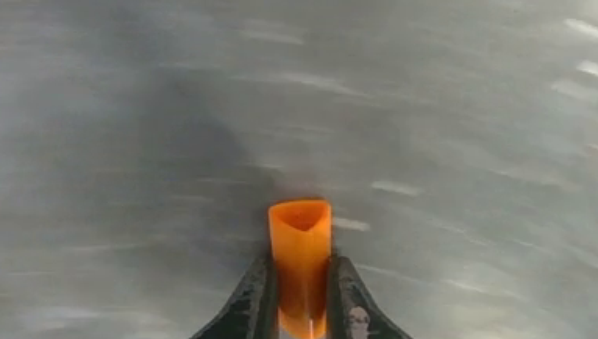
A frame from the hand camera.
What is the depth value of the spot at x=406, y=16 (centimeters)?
12.5 centimeters
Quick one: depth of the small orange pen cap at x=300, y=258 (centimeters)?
14.1 centimeters
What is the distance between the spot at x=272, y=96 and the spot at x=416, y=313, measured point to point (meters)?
0.066 meters
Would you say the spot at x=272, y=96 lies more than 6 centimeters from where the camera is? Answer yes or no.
Yes
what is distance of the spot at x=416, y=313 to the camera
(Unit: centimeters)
16.1 centimeters
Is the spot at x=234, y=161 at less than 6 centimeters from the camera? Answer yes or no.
No
